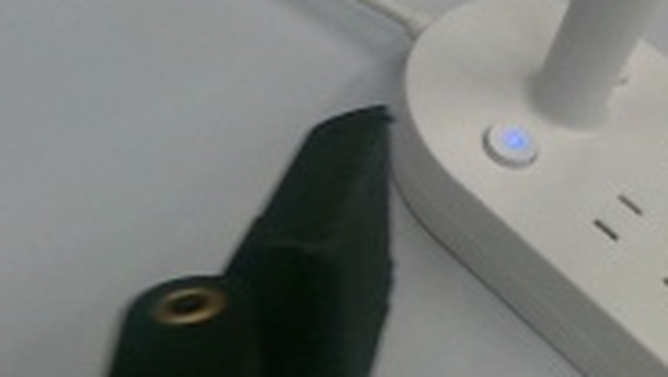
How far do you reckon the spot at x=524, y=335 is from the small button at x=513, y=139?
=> 5.6 cm
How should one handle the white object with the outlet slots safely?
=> It should be kept dry, and nothing other than a suitable plug should be inserted into its slots.
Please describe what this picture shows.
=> A dark gripper finger with a brass-coloured ring reaches over a pale surface beside a white base that has a glowing blue button, an upright post and outlet slots.
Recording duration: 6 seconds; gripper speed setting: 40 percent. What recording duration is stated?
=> 6 seconds
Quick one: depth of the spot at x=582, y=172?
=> 22.0 cm
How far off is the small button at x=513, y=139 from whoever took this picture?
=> 22.2 cm
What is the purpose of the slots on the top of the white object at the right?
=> They are normally used to receive the prongs of an electrical plug.
